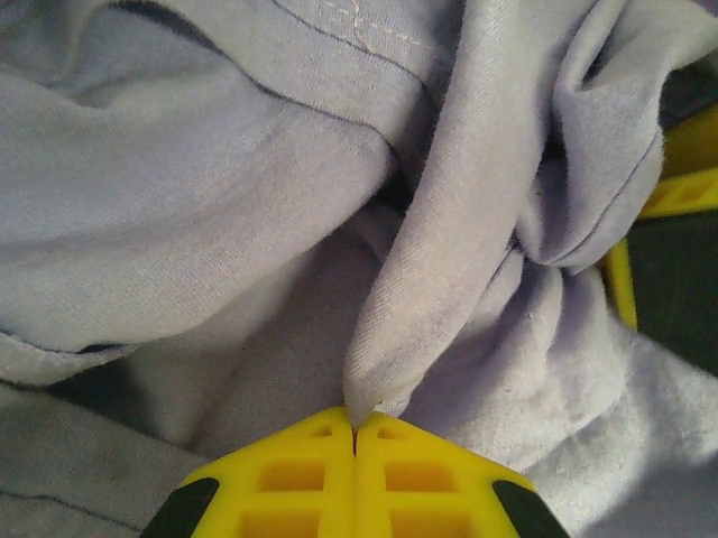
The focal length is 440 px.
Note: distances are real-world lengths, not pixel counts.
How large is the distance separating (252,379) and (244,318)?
0.047 feet

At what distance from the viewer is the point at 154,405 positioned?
0.093 metres

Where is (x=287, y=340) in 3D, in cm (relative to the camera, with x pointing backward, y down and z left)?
(-10.7, 1.6, 1.5)

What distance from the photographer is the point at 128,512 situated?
88 millimetres

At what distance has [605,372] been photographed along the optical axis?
0.125 meters

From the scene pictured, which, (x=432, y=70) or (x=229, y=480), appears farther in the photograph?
(x=432, y=70)

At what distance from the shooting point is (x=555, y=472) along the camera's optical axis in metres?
0.122

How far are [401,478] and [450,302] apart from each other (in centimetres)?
3.6

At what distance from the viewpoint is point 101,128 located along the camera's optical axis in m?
0.081

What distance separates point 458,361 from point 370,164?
0.181 feet

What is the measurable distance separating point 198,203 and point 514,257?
0.258 ft

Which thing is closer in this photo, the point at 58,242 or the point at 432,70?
the point at 58,242

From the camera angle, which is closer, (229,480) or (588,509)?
(229,480)

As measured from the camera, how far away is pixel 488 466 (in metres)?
0.068

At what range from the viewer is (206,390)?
98 millimetres

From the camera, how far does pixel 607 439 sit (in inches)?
5.16

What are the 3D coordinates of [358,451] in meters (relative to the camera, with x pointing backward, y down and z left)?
(-0.074, 0.030, -0.001)
